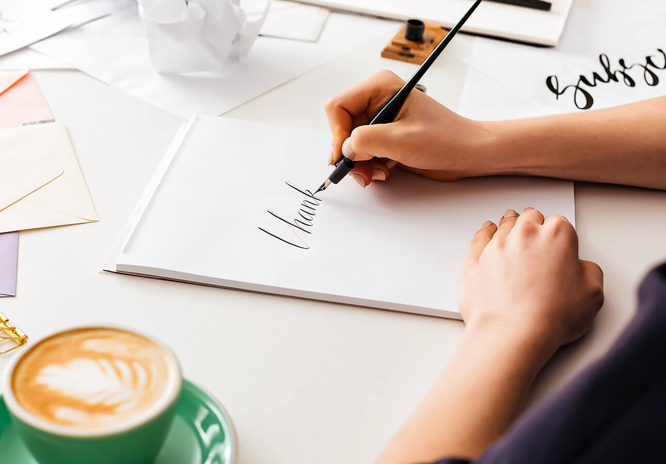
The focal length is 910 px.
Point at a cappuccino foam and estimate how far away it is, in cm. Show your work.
Location: (91, 377)
Endpoints: (11, 386), (174, 367)
Size in pixels = sqrt((174 - 11)^2 + (386 - 367)^2) = 164 px
Physical size: about 7.9 cm
Distance = focal length * physical size / size in pixels = 910 * 7.9 / 164 = 43.8 cm
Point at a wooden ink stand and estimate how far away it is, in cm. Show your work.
Location: (414, 42)
Endpoints: (382, 55), (444, 29)
Size in pixels = sqrt((444 - 382)^2 + (55 - 29)^2) = 67 px
Physical size: about 6.1 cm
Distance = focal length * physical size / size in pixels = 910 * 6.1 / 67 = 82.9 cm
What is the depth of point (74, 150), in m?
0.66
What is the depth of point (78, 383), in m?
0.43
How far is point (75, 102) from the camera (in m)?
0.72
